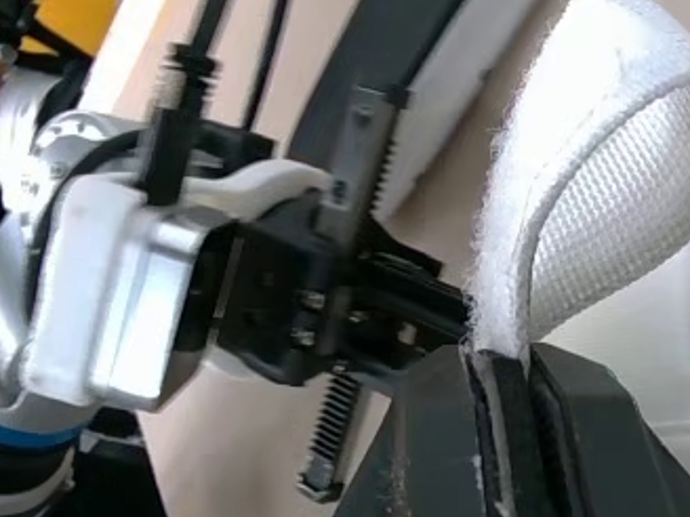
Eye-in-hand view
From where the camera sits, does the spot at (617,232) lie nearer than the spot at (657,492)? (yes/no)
No.
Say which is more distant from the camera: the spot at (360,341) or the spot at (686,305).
The spot at (360,341).
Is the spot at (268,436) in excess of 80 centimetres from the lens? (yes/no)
No.
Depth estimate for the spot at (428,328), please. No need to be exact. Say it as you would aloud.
Twenty-one centimetres.
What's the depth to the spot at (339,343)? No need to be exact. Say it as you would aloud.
Twenty-one centimetres.
